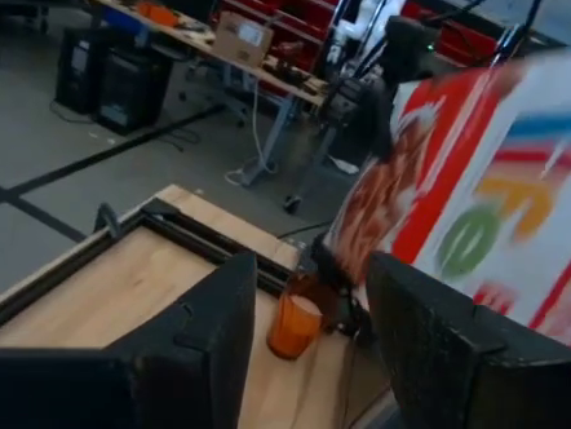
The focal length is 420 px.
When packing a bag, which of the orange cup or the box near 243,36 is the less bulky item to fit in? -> the orange cup
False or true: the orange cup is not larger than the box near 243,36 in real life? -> true
